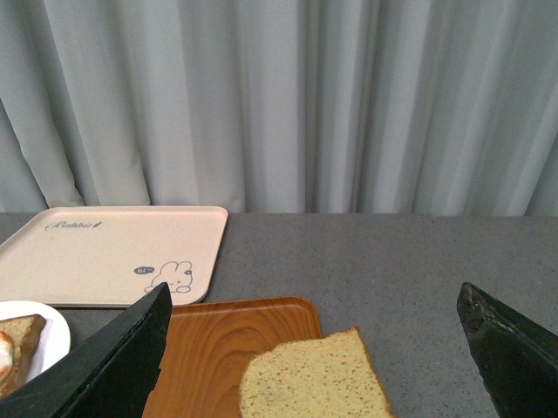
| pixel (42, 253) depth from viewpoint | 23in |
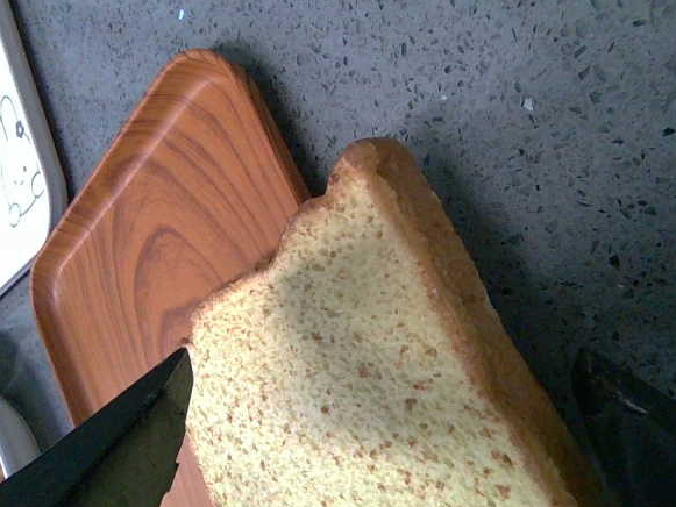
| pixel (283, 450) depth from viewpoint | 5in |
